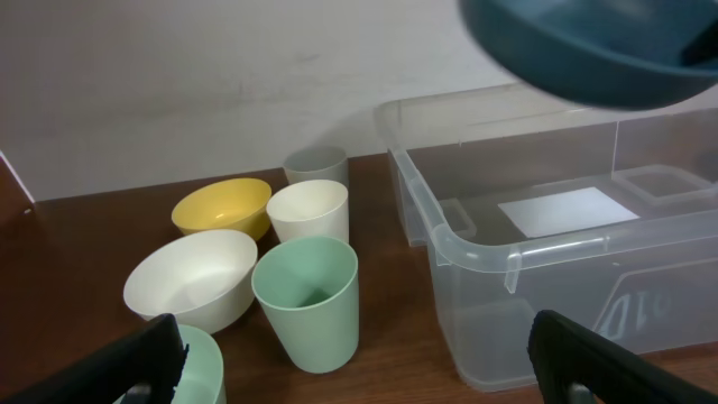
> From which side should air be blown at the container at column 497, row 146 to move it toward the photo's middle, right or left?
Right.
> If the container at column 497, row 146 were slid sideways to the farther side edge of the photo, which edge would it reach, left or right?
Left.
